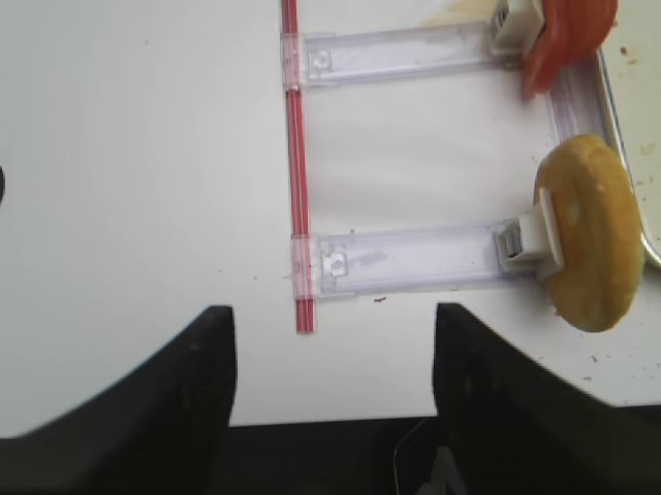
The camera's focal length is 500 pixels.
vertical distance from gripper axis to the tomato slices near 569,30 (tool frame)?
A correction of 6.7 centimeters up.
What forward advance puts the fingertips level with the tomato slices near 569,30?
19.2 centimeters forward.
How far do the fingertips need to slide left or right to match up with the tomato slices near 569,30?
It's 13.0 centimeters right.
